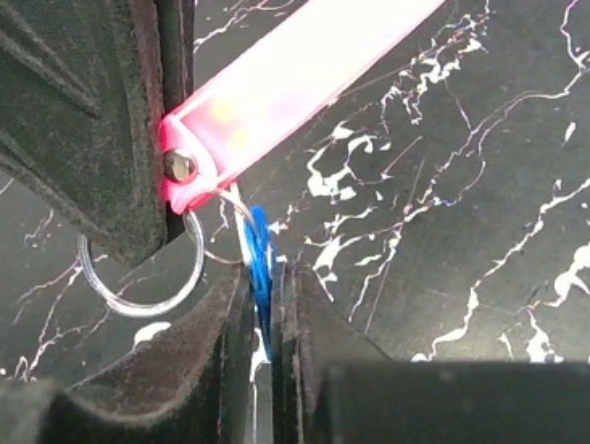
Q1. How far forward must the end effector still travel before its fingertips draw level with the pink strap near (295, 71) (cm)? Say it as you would aloud.
A1. two centimetres

